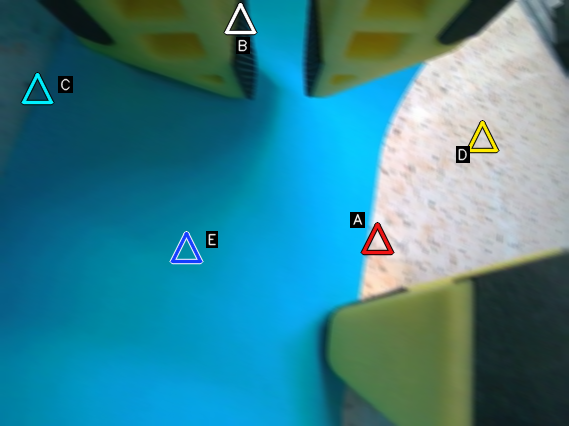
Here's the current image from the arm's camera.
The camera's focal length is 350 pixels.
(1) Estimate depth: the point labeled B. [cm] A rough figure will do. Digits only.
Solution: 8
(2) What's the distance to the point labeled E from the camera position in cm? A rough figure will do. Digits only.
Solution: 8
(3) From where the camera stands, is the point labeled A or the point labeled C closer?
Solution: point labeled C
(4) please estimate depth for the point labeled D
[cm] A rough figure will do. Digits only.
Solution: 18
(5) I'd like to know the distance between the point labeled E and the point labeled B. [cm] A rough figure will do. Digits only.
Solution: 5
